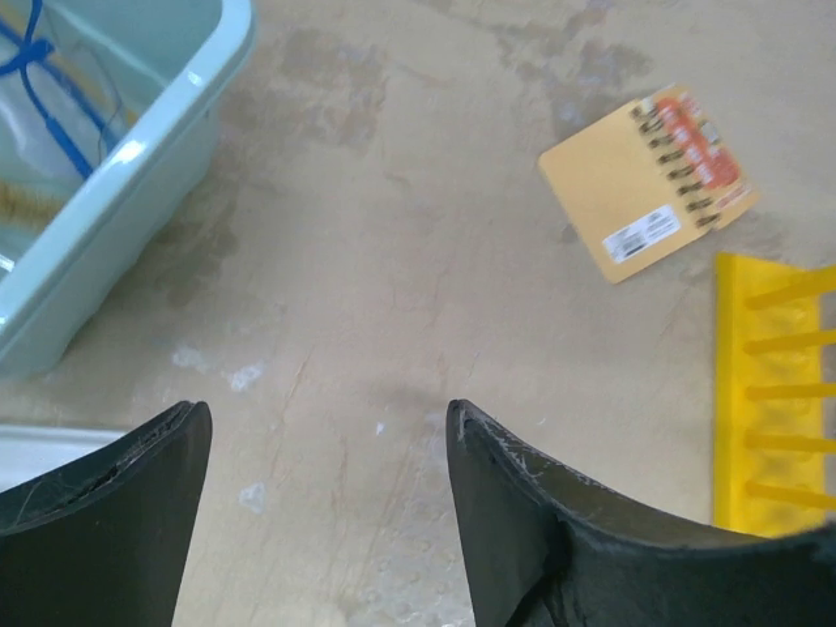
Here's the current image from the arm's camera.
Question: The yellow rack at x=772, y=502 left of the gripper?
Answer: No.

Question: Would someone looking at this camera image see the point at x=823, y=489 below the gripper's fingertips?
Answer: Yes.

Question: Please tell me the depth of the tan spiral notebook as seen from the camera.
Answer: About 0.383 metres.

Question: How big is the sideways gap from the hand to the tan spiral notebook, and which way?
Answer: 0.207 metres right.

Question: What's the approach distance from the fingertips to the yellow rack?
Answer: About 0.077 metres.

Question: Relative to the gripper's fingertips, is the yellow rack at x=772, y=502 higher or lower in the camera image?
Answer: Lower.

